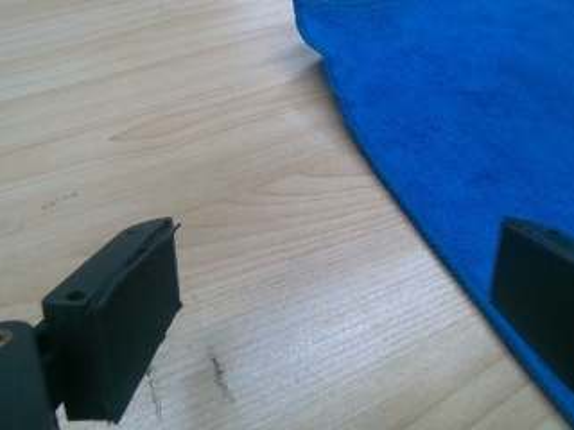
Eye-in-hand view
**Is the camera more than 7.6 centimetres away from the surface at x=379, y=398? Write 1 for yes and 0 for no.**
1

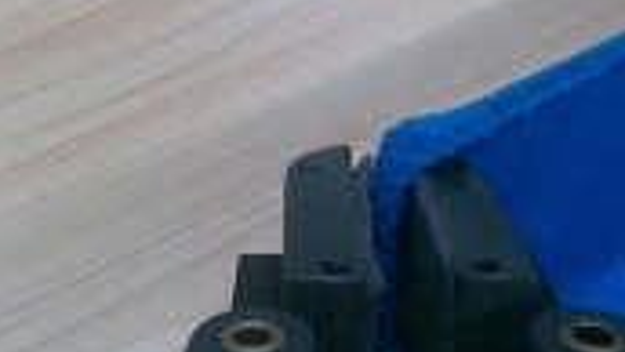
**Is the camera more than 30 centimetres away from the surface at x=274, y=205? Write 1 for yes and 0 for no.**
0

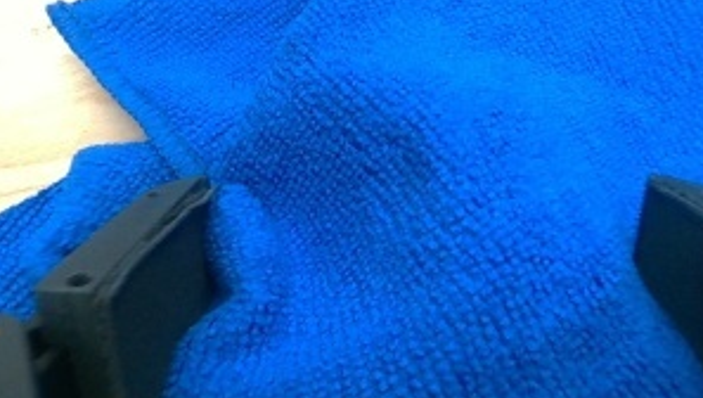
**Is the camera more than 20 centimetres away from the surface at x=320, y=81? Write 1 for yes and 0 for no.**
0

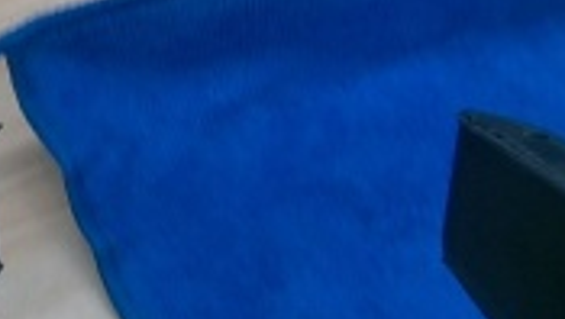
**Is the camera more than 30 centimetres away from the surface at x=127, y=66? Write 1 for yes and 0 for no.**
0

